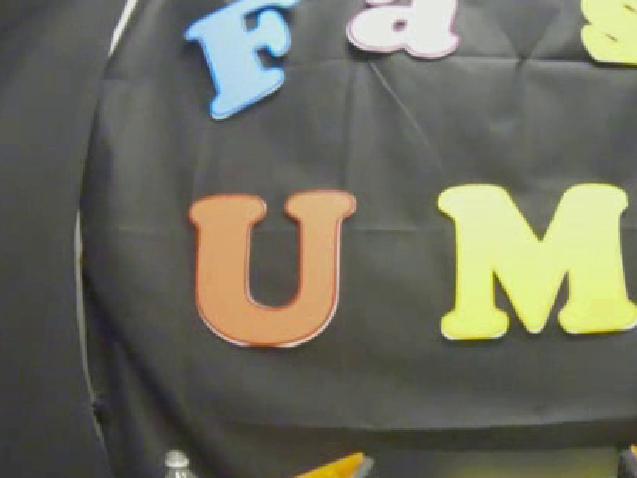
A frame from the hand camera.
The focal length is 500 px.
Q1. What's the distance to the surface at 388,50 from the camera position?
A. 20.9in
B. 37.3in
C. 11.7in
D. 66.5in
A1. B

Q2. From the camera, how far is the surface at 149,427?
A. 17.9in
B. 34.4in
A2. B

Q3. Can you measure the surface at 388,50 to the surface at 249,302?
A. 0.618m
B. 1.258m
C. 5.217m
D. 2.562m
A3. A

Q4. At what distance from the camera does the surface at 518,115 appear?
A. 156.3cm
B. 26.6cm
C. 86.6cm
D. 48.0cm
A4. C

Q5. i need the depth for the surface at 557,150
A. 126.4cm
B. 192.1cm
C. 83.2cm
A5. C

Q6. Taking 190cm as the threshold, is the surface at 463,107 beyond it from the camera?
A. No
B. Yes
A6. A

